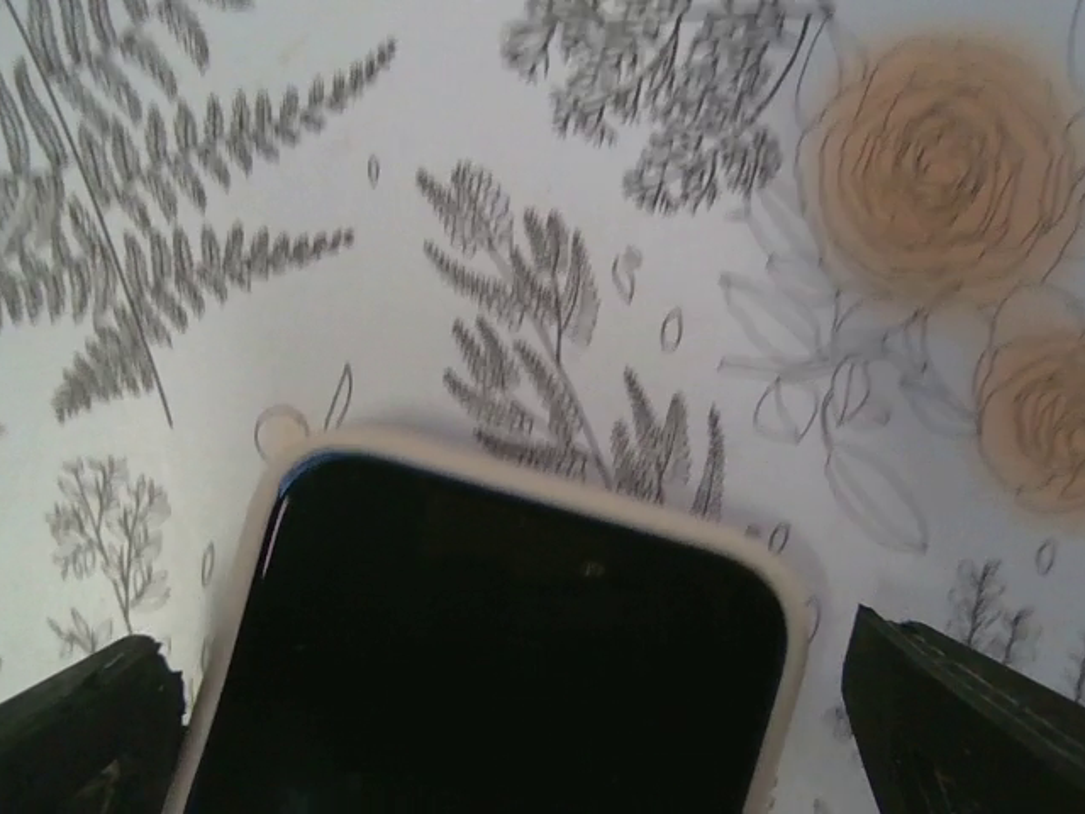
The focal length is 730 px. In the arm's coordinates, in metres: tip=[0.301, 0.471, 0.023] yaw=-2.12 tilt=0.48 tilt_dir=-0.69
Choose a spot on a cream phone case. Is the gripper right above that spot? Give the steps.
Cream phone case: pixel (387, 445)
Where the gripper would land: (523, 648)
Error right in the image ≈ -0.020 m
Error up in the image ≈ 0.030 m
Image right, in the arm's axes = (cos(yaw), sin(yaw)) = (cos(-2.12), sin(-2.12)) = (-0.522, -0.853)
Image up, in the arm's axes = (-sin(yaw), cos(yaw)) = (0.853, -0.522)
Move = error right × image right + error up × image up = -0.020 × (-0.522, -0.853) + 0.030 × (0.853, -0.522) = (0.036, 0.001) m
Goal = tip + move = (0.301, 0.471) + (0.036, 0.001) = (0.337, 0.472) m
Distance to move = √(0.036² + 0.001²) = 0.036 m
Lined up (within 0.02 m)? 0.036 ≥ 0.02, so no
